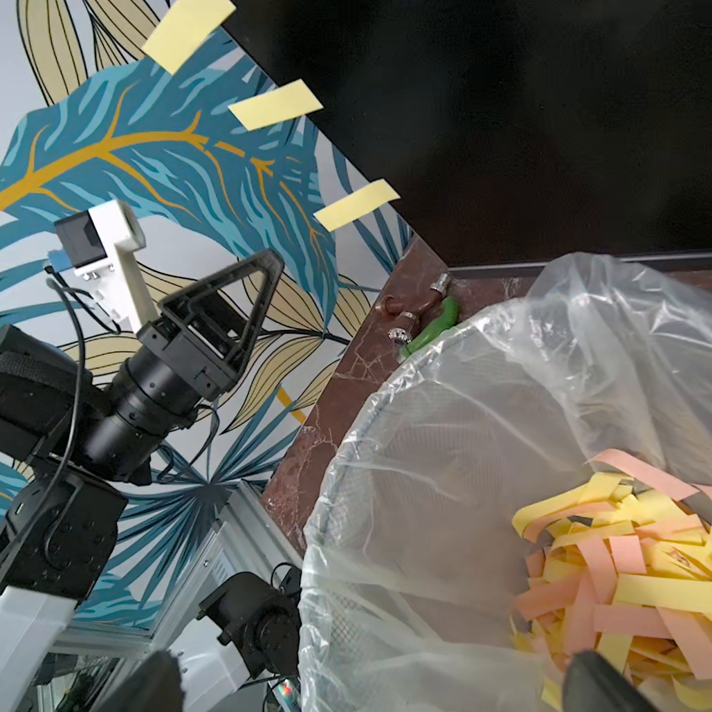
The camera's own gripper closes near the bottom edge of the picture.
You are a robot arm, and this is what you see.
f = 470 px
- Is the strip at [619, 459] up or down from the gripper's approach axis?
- down
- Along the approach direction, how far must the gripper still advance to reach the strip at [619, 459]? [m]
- 0.202 metres
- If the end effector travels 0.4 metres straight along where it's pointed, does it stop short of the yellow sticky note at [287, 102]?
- nope
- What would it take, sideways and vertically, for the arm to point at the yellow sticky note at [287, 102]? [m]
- left 0.052 metres, up 0.116 metres
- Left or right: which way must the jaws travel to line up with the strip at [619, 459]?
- right
